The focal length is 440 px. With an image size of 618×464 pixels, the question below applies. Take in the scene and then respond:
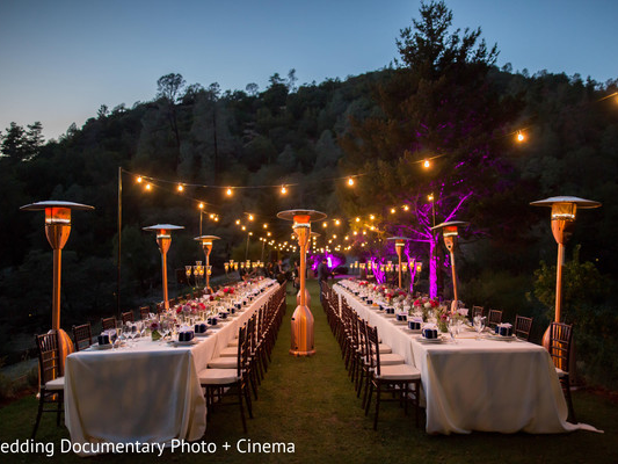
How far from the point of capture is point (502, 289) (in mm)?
17800

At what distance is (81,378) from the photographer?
14.0 ft

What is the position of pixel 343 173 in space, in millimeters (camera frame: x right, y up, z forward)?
(1762, 2950, 22162)

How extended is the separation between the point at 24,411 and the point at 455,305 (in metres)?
6.77

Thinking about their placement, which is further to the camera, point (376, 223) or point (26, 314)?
point (26, 314)

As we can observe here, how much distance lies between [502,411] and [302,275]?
443 centimetres

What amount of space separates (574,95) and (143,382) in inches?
1209

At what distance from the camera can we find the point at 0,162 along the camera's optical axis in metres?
33.0

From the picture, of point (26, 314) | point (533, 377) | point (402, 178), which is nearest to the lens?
point (533, 377)

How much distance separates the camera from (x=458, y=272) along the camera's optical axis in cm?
2254

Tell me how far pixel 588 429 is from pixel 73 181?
40598 millimetres

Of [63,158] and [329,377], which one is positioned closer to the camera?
[329,377]

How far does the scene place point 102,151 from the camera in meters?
43.9

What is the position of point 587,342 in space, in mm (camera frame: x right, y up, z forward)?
(5309, -2112, 8260)

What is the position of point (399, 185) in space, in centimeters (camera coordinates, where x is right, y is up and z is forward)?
(315, 163, 1526)

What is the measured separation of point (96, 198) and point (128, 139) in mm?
18074

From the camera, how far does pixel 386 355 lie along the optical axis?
5.62m

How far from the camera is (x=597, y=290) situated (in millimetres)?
9919

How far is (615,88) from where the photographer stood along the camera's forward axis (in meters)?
27.1

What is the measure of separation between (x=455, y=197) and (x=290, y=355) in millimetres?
11232

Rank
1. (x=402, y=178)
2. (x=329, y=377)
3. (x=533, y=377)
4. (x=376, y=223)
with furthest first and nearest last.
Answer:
1. (x=376, y=223)
2. (x=402, y=178)
3. (x=329, y=377)
4. (x=533, y=377)

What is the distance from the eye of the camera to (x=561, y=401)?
4302mm
